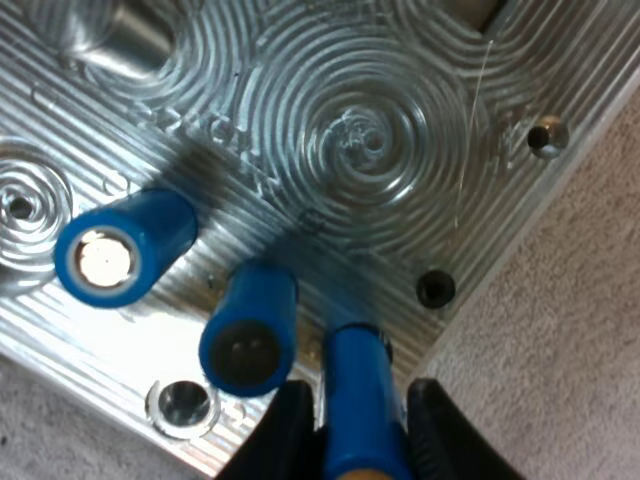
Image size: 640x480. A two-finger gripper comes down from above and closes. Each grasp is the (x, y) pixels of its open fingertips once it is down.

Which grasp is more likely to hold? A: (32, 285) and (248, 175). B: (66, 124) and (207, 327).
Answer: A

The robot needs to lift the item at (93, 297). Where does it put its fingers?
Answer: [[89, 324], [193, 133]]

